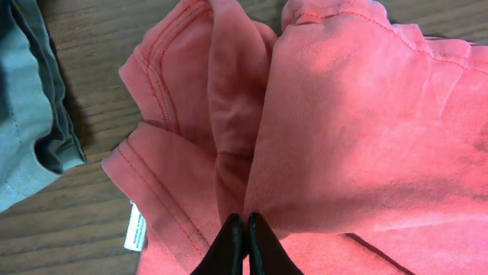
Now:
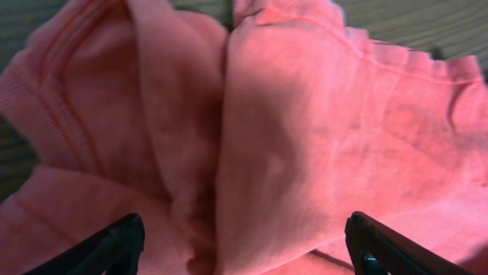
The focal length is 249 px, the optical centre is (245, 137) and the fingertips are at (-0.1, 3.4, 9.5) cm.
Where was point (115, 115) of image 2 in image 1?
[191, 92]
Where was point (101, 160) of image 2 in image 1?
[179, 122]
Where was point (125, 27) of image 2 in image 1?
[205, 29]
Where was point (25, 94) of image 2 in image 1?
[138, 73]
